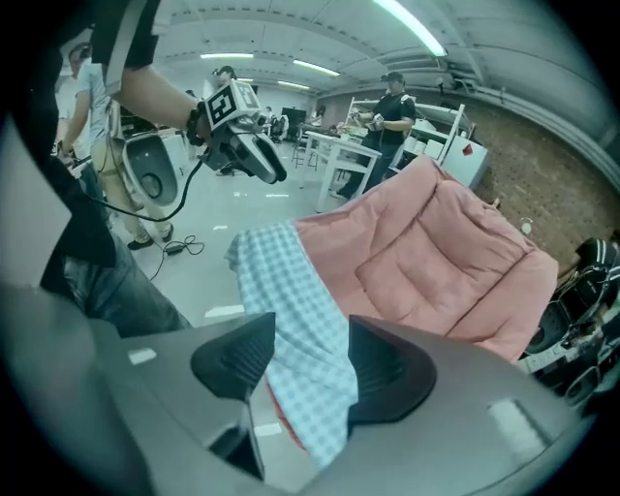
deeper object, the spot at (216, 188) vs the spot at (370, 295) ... The spot at (216, 188)
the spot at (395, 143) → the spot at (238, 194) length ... 6.5 ft
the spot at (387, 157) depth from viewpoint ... 4.9 ft
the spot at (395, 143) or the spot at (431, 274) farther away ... The spot at (395, 143)
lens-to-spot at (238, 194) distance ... 5.3 ft
